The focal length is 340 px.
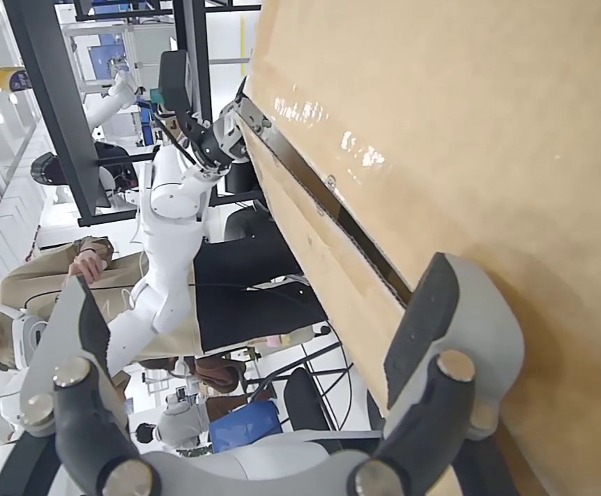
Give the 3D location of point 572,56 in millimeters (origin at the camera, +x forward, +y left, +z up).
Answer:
(79, -64, 45)

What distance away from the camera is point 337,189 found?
171 mm

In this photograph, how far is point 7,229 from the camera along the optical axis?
4.04 meters

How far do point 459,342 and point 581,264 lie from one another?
36 millimetres

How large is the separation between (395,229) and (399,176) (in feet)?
0.07

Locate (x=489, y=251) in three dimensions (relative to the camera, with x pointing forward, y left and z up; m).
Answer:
(0.106, -0.056, -0.002)

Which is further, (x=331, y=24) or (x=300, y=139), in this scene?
(x=300, y=139)

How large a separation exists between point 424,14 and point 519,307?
0.10 meters

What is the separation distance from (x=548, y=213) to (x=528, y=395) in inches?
1.95

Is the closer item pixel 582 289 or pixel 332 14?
pixel 582 289

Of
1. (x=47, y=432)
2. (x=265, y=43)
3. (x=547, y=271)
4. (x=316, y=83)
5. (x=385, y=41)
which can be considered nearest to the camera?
(x=47, y=432)

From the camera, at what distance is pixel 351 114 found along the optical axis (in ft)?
0.52

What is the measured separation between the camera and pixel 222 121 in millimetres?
432

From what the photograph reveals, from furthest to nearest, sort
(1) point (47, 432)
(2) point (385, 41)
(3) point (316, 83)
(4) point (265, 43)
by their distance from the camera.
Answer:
(4) point (265, 43)
(3) point (316, 83)
(2) point (385, 41)
(1) point (47, 432)

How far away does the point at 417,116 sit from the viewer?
0.402ft

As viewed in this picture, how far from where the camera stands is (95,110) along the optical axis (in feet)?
4.43

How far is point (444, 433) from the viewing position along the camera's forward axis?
2.72 inches

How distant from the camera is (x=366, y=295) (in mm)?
172

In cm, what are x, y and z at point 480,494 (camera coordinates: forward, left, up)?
(7.2, -3.7, -5.1)

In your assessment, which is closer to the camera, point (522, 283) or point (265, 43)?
point (522, 283)

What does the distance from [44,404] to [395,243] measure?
12.3 centimetres

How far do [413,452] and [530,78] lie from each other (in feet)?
0.31

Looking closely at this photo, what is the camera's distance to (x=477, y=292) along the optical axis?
8.9 centimetres
